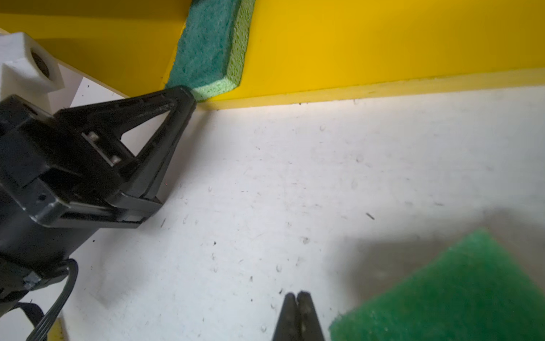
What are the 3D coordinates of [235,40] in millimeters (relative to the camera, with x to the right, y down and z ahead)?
(-28, -93, 190)

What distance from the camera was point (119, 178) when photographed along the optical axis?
0.532 ft

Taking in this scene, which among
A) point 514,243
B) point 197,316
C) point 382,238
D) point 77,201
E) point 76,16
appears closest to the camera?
point 514,243

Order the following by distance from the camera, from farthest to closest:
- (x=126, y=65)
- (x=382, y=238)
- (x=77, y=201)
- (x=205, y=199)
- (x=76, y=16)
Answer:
(x=126, y=65)
(x=76, y=16)
(x=205, y=199)
(x=77, y=201)
(x=382, y=238)

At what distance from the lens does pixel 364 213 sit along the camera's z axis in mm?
118

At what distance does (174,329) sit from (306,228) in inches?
4.49

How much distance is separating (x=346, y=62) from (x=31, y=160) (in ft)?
0.561

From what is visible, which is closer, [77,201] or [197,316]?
[77,201]

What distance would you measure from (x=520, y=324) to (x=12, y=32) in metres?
0.320

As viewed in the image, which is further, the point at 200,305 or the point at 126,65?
the point at 126,65

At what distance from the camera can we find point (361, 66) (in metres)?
0.129

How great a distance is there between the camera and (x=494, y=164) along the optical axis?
9.1 centimetres

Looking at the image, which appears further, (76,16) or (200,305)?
(76,16)

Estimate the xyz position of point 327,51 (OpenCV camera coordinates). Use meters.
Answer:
(0.035, -0.068, 0.146)

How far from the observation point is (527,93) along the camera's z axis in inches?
3.55

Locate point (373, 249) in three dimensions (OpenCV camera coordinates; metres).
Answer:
(0.048, 0.034, 0.111)

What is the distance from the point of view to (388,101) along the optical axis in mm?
126

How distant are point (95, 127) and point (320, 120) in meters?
0.149

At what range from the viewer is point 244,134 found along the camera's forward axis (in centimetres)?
18.9

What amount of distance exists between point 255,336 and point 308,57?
0.511 ft

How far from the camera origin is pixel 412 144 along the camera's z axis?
0.370ft

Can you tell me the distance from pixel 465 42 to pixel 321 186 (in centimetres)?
9.2

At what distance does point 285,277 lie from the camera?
0.134m
